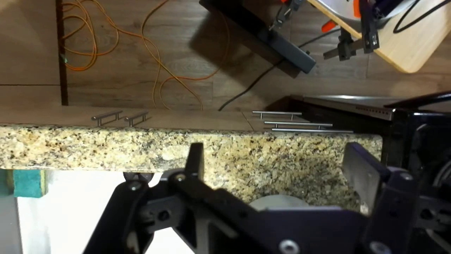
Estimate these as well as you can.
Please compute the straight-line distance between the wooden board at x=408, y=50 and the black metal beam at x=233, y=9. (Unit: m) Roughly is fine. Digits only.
0.88
